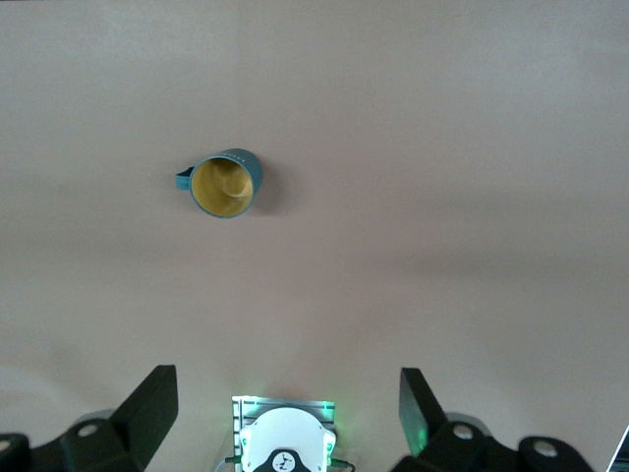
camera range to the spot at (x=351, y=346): 67.6 centimeters.
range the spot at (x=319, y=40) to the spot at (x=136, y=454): 51.3 centimeters.
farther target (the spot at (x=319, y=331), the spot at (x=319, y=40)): The spot at (x=319, y=331).
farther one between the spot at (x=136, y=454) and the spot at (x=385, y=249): The spot at (x=385, y=249).
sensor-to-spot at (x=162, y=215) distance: 59.6 centimeters.
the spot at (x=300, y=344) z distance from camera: 67.6 centimeters.
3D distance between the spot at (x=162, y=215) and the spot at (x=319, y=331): 32.5 centimeters.
